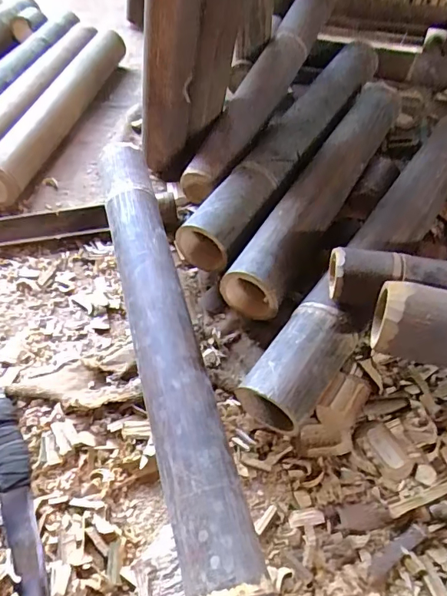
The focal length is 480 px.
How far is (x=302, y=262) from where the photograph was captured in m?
0.610

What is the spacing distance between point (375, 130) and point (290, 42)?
0.235 meters

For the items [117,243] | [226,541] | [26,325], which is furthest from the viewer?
[26,325]

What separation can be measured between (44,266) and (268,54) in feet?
1.746

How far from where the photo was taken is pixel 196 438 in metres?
0.403

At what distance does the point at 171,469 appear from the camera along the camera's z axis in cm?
39.7

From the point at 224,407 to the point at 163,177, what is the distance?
0.439m

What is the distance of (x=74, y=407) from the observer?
1.765 feet

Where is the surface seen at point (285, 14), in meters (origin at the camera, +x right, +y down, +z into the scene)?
(0.123, -0.565, 0.949)

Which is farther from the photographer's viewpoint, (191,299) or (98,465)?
(191,299)

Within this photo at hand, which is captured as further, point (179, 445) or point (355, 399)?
point (355, 399)

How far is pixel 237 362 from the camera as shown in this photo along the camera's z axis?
0.583 meters

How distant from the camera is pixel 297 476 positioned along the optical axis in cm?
49.6

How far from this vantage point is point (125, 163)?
61.7 centimetres

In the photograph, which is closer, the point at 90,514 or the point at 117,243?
the point at 90,514

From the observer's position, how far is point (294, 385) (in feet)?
1.562

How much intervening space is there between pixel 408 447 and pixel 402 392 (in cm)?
6.4

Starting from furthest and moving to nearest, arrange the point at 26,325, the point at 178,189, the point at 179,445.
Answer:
the point at 178,189 → the point at 26,325 → the point at 179,445

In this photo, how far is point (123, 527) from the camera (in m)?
0.477

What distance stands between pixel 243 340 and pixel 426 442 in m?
0.233

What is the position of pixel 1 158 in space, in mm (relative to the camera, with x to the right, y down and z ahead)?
(-340, -214, 730)

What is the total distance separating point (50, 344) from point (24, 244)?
0.601ft

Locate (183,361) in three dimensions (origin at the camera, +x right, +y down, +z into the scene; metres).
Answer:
(-0.039, 0.061, 0.455)
